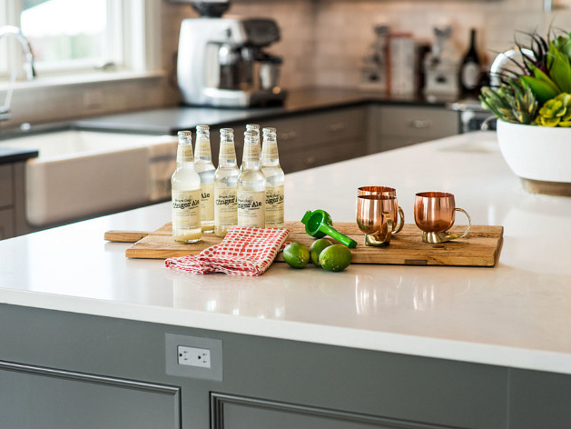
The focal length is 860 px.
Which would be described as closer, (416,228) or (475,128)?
(416,228)

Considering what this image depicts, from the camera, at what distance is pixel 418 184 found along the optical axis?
256cm

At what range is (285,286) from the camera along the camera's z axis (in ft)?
5.05

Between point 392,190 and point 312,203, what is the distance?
48 centimetres

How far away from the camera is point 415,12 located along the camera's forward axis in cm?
588

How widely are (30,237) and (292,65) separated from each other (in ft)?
14.1

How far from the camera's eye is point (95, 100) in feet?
14.5

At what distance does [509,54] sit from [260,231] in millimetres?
1714

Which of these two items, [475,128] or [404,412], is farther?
[475,128]

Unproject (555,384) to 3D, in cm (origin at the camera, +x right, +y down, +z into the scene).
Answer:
(39, 25, 126)

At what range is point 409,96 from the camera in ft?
18.5

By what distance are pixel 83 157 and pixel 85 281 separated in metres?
1.72

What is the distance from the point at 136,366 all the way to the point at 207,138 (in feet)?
1.56

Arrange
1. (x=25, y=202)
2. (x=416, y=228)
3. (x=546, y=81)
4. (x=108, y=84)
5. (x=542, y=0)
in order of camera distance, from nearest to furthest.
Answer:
1. (x=416, y=228)
2. (x=546, y=81)
3. (x=25, y=202)
4. (x=108, y=84)
5. (x=542, y=0)

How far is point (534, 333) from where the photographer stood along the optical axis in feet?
4.25

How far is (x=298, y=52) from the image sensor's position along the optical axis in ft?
20.0

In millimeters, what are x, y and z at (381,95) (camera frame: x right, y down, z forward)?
(641, -789, 5763)

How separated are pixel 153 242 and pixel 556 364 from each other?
0.87 m

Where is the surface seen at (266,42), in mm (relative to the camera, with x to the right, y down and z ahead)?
(-102, -924, 4644)

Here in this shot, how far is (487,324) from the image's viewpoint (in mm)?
1332

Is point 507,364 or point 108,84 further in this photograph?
point 108,84

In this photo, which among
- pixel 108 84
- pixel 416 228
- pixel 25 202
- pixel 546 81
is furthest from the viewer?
pixel 108 84

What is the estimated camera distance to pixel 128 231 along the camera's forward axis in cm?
190
